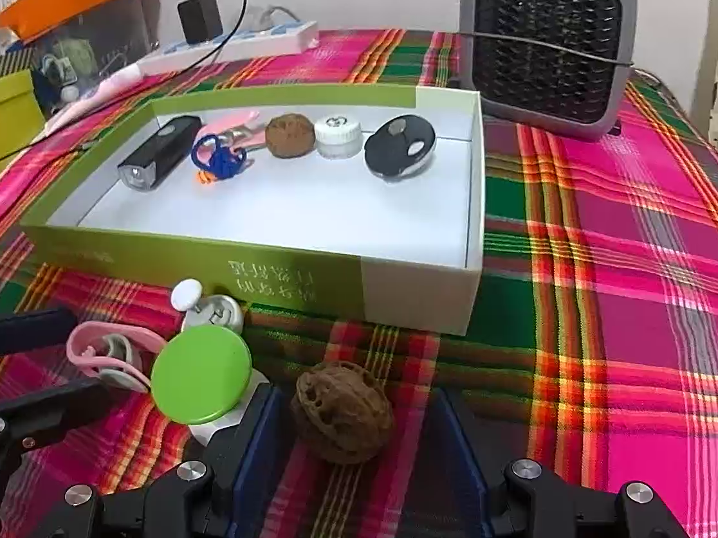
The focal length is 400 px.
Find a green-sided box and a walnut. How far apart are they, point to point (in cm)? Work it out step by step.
Green-sided box: at (409, 293), depth: about 12.8 cm
Walnut: at (343, 413), depth: about 10.2 cm
Offset across the image: about 3.8 cm
Depth offset = 12.8 - 10.2 = 2.6 cm
Total distance = sqrt(offset across the image^2 + depth offset^2) = sqrt(3.8^2 + 2.6^2) = 4.6 cm
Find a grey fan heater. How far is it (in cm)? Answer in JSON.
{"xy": [547, 42], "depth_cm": 18.4}
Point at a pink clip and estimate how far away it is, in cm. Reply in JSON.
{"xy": [107, 352], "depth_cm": 13.5}
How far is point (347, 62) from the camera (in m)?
0.348
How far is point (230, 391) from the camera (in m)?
0.103
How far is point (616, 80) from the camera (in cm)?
17.8
